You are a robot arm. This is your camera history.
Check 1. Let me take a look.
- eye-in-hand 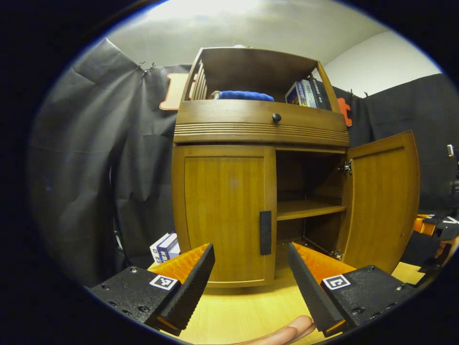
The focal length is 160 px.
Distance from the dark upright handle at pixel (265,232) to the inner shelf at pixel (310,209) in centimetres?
19

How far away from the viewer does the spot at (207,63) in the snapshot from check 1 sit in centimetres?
56

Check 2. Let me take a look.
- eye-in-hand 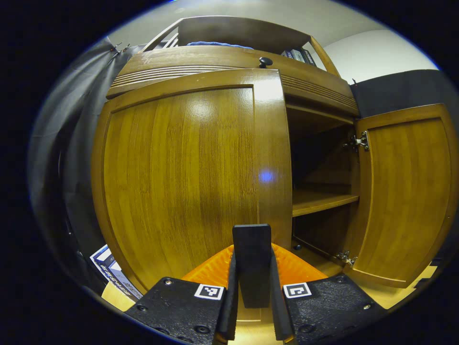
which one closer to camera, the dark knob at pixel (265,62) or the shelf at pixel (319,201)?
dark knob

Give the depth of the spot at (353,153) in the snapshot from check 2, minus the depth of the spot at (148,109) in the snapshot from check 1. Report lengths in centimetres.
-44

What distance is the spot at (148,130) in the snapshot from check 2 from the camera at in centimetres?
15

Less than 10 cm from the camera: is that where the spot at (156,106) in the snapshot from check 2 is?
No.

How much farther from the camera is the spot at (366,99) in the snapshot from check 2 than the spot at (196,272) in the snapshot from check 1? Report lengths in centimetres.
12

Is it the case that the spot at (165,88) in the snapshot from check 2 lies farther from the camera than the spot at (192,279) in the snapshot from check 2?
Yes.

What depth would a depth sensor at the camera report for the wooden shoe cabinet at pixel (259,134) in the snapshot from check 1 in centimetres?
38

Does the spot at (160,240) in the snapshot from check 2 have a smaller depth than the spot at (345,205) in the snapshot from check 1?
Yes.

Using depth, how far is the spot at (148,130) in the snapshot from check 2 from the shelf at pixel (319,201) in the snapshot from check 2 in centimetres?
34

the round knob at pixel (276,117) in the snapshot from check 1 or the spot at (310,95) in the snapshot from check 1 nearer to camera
round knob at pixel (276,117) in the snapshot from check 1

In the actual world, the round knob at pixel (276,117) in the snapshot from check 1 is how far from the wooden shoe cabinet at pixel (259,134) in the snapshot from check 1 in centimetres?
7

